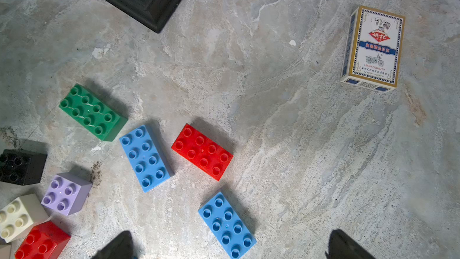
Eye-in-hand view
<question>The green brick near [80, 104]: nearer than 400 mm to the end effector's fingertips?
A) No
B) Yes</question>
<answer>B</answer>
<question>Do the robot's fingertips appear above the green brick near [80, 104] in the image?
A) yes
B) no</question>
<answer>B</answer>
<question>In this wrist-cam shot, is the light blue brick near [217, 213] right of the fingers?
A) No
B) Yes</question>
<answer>A</answer>
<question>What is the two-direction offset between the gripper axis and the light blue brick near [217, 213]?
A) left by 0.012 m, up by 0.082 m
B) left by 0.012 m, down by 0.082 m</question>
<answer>B</answer>
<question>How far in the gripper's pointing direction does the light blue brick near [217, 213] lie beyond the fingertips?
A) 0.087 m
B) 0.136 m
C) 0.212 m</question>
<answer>A</answer>
